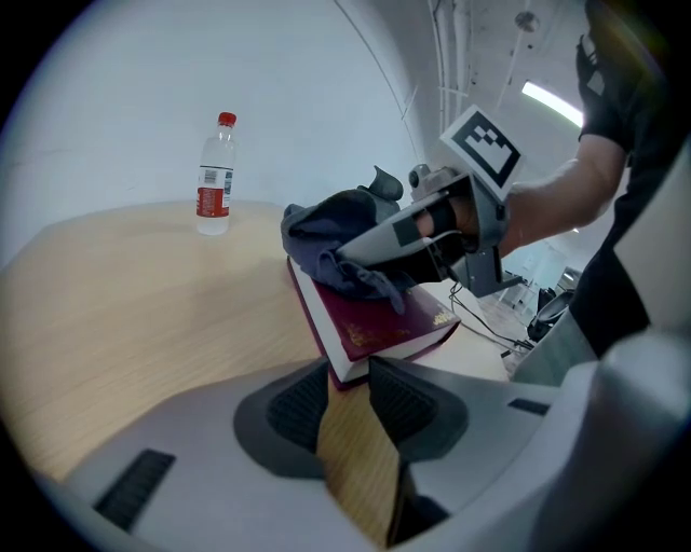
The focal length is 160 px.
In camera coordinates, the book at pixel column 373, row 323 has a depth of 118 mm.
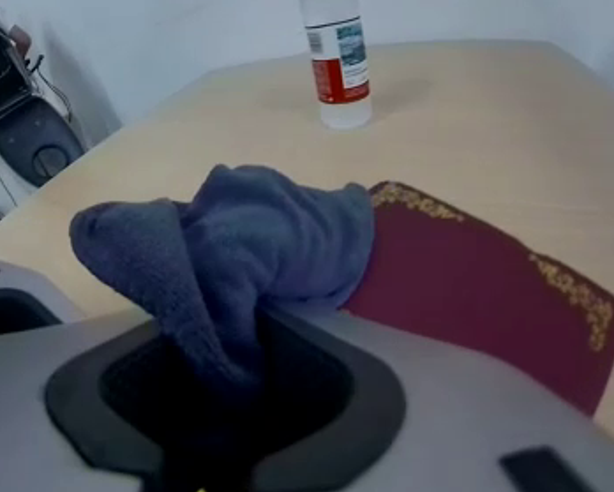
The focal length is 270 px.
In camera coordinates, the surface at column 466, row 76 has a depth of 368 mm.
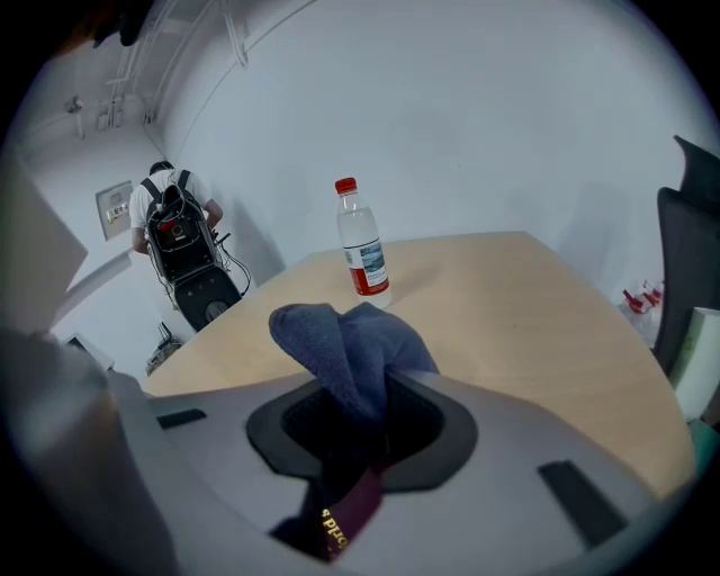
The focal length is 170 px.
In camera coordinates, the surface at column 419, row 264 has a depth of 443 mm.
